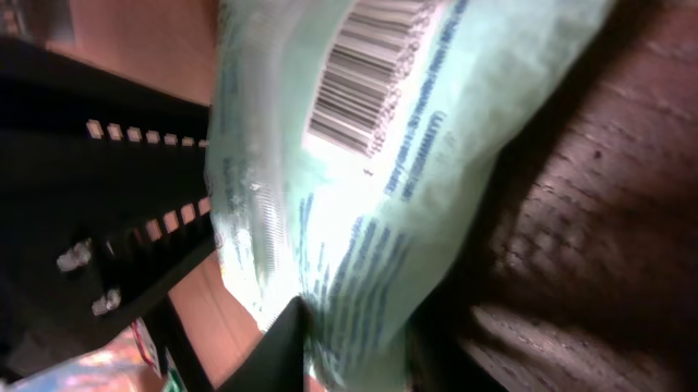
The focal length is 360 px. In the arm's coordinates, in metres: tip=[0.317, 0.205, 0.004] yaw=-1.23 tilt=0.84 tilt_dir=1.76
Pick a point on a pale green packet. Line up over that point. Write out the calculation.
Pale green packet: at (340, 235)
Where the gripper would land: (386, 299)
Error right in the image: about 0.009 m, after correcting for the viewing angle (in raw pixels, the point is left of the landing spot)
Error up in the image: about 0.033 m
Image right, in the arm's axes = (cos(yaw), sin(yaw)) = (cos(-1.23), sin(-1.23)) = (0.334, -0.942)
Image up, in the arm's axes = (-sin(yaw), cos(yaw)) = (0.942, 0.334)
Move = error right * image right + error up * image up = 0.009 * (0.334, -0.942) + 0.033 * (0.942, 0.334) = (0.034, 0.003) m
Target = tip + move = (0.317, 0.205) + (0.034, 0.003) = (0.351, 0.208) m
Length of the move = sqrt(0.034^2 + 0.003^2) = 0.034 m
Lined up before moving (within 0.02 m)? 0.034 >= 0.02, so no
